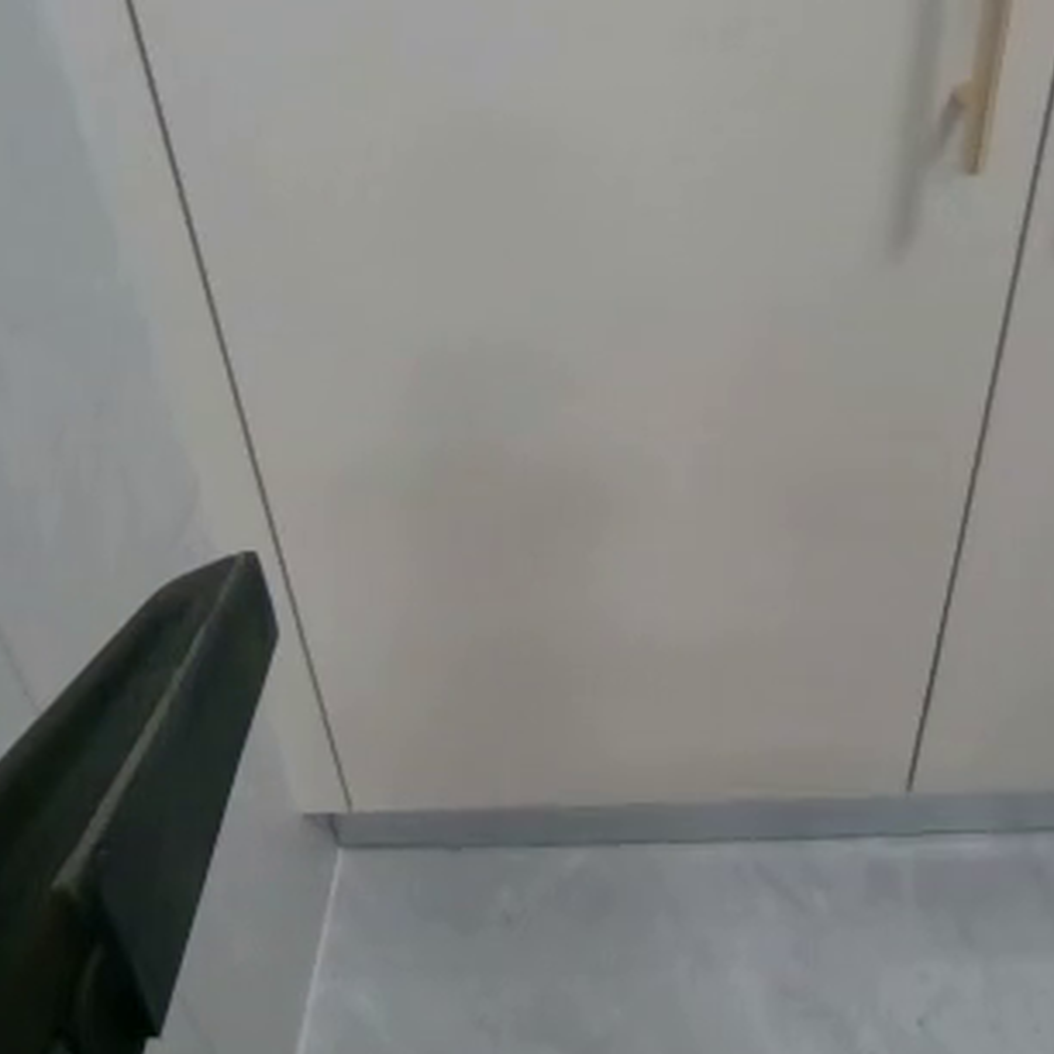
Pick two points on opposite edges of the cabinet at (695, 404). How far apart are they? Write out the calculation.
Real size ≈ 36.3 cm
Opposite edges: (246, 404), (983, 404)
Size in the image = 983 - 246 = 737 px
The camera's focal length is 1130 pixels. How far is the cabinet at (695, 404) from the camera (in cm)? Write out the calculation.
Depth = focal length × real size / size in the image = 1130 × 36.3 / 737 = 55.7 cm
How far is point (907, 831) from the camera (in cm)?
84.6
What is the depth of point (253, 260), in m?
0.500
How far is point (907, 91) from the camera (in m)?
0.465
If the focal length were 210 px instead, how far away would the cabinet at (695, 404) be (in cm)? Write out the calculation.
Depth = focal length × real size / size in the image = 210 × 36.3 / 737 = 10.3 cm
